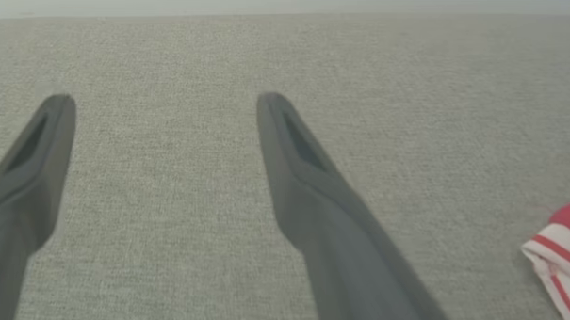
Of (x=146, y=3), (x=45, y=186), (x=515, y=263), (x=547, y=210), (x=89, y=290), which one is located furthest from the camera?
(x=146, y=3)

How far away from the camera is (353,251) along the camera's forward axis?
7.3 centimetres

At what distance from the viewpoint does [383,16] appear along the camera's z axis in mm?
432

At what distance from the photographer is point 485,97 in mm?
336

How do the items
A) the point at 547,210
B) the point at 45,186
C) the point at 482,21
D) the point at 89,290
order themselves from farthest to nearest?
the point at 482,21, the point at 547,210, the point at 89,290, the point at 45,186

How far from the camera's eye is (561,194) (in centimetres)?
27.4

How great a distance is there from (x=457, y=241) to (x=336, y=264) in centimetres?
18.8

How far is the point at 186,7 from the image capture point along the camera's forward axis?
0.620 m

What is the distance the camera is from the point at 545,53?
391 mm

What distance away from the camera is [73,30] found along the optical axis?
1.281ft

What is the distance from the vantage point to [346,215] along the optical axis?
0.255ft

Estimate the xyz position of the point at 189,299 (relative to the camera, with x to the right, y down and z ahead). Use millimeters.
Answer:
(-41, 60, 209)

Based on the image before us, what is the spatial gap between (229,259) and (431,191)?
0.373 feet

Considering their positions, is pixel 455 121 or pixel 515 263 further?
pixel 455 121

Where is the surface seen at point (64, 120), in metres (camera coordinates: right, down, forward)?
(-0.045, -0.008, 0.090)

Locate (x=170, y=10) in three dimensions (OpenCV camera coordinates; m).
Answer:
(-0.159, -0.211, 0.622)

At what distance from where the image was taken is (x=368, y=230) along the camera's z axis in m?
0.076

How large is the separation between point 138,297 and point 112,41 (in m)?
0.245

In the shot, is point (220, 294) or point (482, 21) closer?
point (220, 294)

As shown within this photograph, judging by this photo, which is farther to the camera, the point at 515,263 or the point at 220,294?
the point at 515,263

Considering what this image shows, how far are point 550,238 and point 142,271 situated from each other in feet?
0.584

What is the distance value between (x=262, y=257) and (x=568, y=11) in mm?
643

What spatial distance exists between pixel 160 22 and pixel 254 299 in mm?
288
